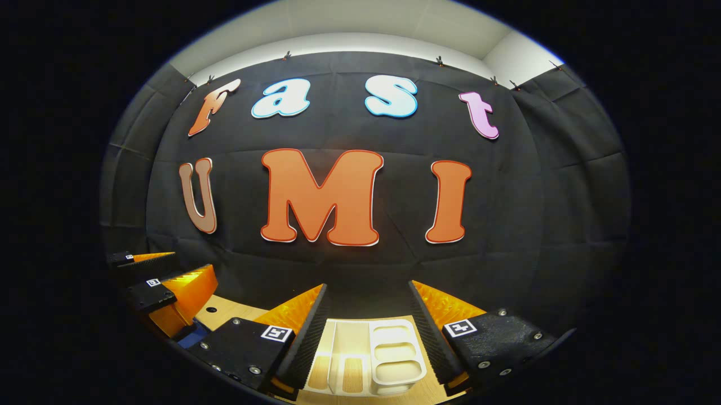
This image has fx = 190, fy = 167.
Prompt: Could you estimate how far pixel (420,80) is from the camera, in inches? Roughly is fine.
Response: Around 23 in.

Prompt: Depth estimate for pixel (256,190), please. I need it in inches. Roughly is fine.
Response: Around 20 in.

Prompt: Calculate the distance from pixel (393,204) to pixel (219,149). I need it in inches. Roughly is fine.
Response: Around 26 in.

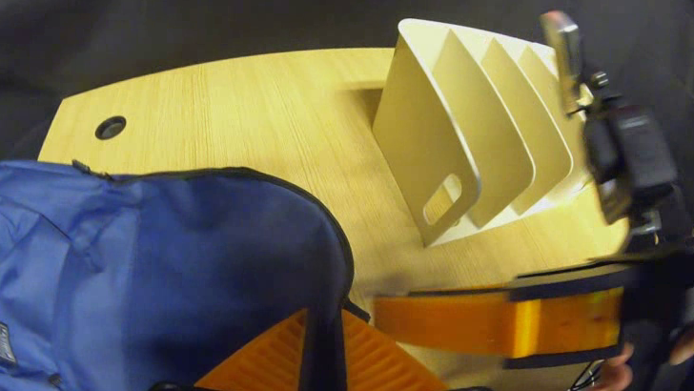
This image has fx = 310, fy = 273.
Prompt: Could you estimate how far pixel (88,51) is from the camera, in inches? Roughly is fine.
Response: Around 12 in.

Prompt: Depth estimate for pixel (432,359), please. I need it in inches. Roughly is fine.
Response: Around 11 in.

Prompt: Calculate the distance from pixel (494,37) to pixel (432,359). I need it in inches. Roughly is fine.
Response: Around 19 in.

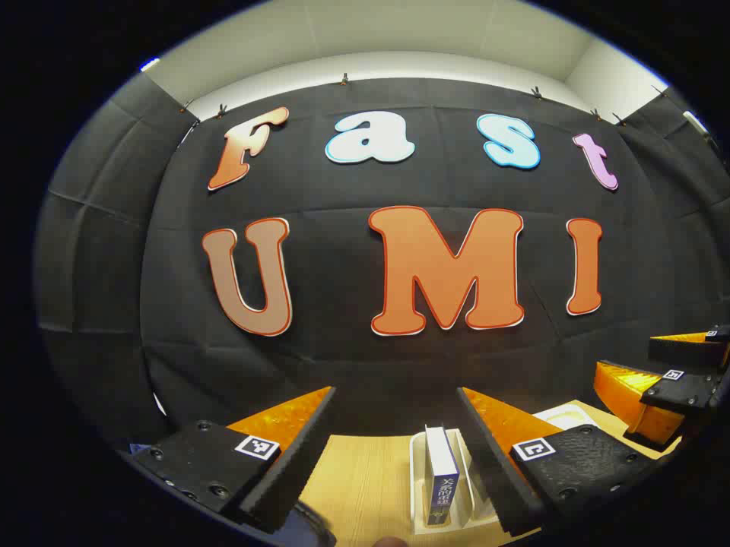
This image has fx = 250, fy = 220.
Prompt: Could you estimate how far pixel (308,305) is from the camera, in inches? Roughly is fine.
Response: Around 22 in.

Prompt: Depth estimate for pixel (287,317), please. I need it in inches. Roughly is fine.
Response: Around 22 in.

Prompt: Calculate the distance from pixel (308,305) to pixel (529,248). I need it in inches. Roughly is fine.
Response: Around 22 in.

